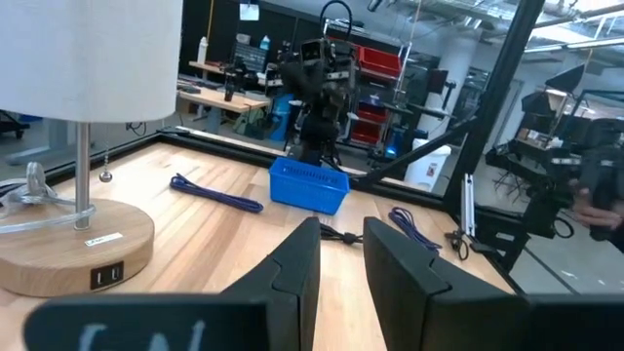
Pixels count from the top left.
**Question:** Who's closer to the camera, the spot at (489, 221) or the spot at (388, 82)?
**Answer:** The spot at (489, 221).

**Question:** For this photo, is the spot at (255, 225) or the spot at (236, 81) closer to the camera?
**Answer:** The spot at (255, 225).

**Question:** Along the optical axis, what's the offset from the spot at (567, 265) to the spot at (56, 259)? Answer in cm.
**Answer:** -251.7 cm.

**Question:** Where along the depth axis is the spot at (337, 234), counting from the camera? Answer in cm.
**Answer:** 51.9 cm.

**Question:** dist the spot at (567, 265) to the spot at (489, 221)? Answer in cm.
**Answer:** 281.3 cm.

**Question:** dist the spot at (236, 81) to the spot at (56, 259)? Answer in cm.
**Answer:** 224.4 cm.

